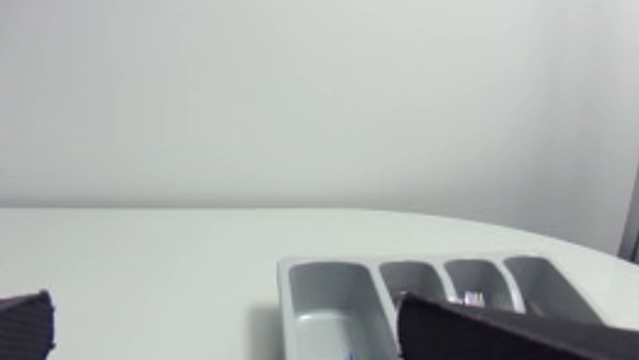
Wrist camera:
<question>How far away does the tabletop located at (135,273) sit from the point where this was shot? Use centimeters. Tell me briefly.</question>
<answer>It's about 58.8 cm away.</answer>
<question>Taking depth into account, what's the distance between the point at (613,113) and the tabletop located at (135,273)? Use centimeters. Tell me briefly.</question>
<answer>Roughly 80.3 cm.</answer>
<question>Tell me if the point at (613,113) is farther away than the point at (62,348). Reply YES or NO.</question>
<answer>YES</answer>
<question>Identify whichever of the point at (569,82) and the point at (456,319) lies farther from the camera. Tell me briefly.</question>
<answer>That's the point at (569,82).</answer>
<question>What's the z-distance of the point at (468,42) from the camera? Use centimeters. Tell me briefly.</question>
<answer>It's roughly 79.2 cm from the lens.</answer>
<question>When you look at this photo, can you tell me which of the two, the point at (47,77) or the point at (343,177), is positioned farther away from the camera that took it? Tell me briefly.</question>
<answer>Farther: the point at (343,177)</answer>
